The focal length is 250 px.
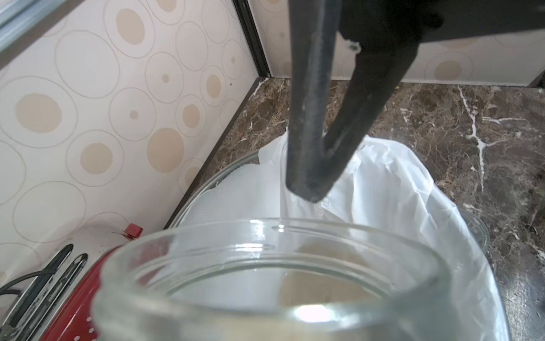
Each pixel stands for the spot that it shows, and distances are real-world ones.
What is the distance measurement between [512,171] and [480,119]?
0.409ft

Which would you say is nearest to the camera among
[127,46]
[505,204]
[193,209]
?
[193,209]

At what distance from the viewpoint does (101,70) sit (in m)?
0.474

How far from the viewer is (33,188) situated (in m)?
0.416

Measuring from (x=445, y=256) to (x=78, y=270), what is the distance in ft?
1.545

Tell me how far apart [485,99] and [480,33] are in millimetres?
613

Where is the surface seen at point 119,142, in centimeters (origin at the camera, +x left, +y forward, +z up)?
(31.9, 52.3, 5.3)

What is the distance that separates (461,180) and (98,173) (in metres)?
0.705

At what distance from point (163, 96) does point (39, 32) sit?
0.750ft

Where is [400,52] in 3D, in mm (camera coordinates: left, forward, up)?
(-46, 89, 39)

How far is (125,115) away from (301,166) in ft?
1.845

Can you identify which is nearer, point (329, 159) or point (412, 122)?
point (329, 159)

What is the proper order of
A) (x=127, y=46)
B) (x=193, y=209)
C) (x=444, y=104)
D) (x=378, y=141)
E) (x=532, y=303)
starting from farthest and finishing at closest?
(x=444, y=104) > (x=127, y=46) > (x=532, y=303) > (x=193, y=209) > (x=378, y=141)

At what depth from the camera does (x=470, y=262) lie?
159 mm

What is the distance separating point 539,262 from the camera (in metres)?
0.366

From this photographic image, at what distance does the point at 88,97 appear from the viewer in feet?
1.517

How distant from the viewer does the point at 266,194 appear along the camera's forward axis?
0.282m

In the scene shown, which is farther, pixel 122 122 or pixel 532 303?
pixel 122 122

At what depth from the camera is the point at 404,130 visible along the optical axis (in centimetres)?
56.2

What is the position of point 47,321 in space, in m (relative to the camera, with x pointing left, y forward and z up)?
(0.310, 0.339, -0.195)

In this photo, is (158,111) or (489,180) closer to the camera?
(489,180)

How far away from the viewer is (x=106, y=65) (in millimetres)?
478

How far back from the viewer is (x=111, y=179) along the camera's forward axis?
52.2 cm
